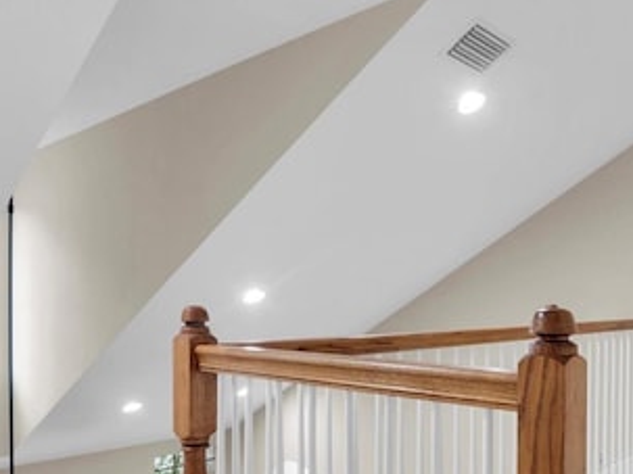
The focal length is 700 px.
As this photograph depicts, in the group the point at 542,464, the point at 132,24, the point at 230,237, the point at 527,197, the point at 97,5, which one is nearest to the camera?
the point at 542,464

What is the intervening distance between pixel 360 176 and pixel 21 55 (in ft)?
5.55

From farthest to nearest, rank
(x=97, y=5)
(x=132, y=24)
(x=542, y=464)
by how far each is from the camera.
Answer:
(x=132, y=24), (x=97, y=5), (x=542, y=464)

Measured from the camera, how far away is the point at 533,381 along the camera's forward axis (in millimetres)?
1042

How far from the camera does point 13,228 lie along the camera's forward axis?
571cm

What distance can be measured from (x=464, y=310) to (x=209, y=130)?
263 centimetres

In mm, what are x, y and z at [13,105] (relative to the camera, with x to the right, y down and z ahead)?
(-1080, -464, 2801)

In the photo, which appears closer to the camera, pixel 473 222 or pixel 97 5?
pixel 97 5

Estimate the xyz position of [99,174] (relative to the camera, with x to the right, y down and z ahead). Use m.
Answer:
(-1.32, -0.37, 4.68)

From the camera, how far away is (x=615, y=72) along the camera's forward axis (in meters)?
3.70

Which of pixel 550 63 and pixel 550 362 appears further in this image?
pixel 550 63

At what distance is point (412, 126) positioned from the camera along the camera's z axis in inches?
141

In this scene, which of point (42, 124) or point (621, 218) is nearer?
point (42, 124)

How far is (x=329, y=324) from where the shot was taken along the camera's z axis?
17.8 feet

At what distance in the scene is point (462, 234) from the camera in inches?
191

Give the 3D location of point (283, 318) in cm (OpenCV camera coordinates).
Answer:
(-22, 58, 497)

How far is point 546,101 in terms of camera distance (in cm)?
377

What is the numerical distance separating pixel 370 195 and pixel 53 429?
11.1 ft

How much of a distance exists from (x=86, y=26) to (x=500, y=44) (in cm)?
176

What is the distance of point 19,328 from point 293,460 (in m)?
2.61

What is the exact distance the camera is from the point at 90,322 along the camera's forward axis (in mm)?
4731

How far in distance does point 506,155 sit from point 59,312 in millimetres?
3249

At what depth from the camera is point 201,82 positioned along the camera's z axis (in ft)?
12.3
